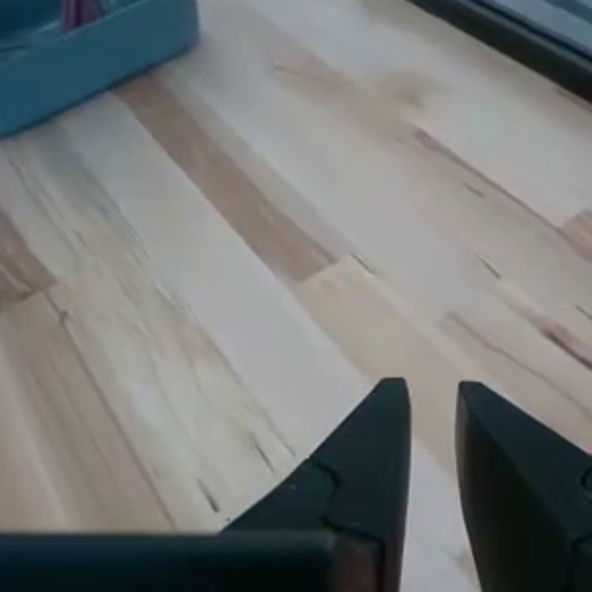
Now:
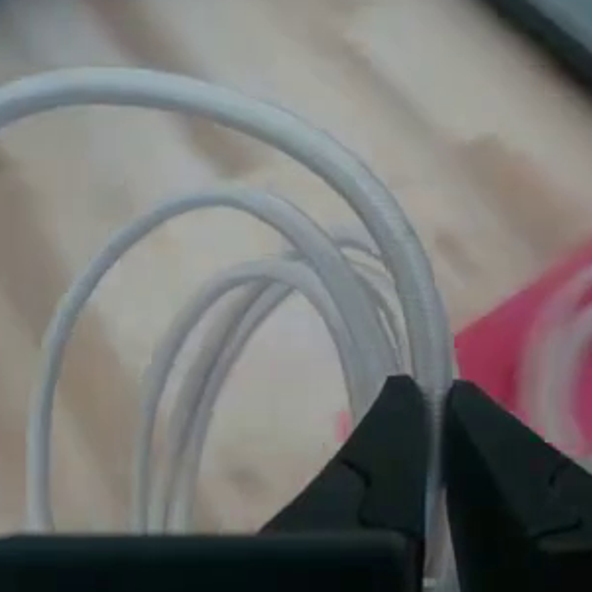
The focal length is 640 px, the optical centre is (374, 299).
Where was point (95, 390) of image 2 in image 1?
hidden
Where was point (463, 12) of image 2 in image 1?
[536, 95]
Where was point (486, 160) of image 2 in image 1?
[589, 242]
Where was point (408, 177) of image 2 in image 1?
[500, 268]
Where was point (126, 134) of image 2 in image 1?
[181, 244]
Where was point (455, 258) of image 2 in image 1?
[571, 356]
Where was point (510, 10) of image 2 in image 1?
[589, 87]
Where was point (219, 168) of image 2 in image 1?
[289, 269]
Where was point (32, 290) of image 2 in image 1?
[72, 422]
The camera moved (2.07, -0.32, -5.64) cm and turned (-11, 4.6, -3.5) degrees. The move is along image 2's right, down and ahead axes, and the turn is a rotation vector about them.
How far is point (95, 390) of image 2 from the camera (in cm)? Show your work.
Match in image 1: hidden, so can't triangulate
Estimated depth ≈ 30.4 cm
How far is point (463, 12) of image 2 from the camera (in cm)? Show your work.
Match in image 1: (536, 95)
Lens distortion: small
With the camera's turn undone = (536, 95) rotated by (11, -4.6, 3.5) degrees = (510, -36)
Parallax in y = -36 − 12 = -48 px
Pixels from centre = -36 − 299 = -335 px
Depth = (focal length × move down − pixels from centre × move ahead) / parallax = (640 × (-0.32) − (-335) × (-5.64)) / (-48) = (-204.8 − 1889.4) / (-48) = -2094.2 / (-48) = 43.6 cm
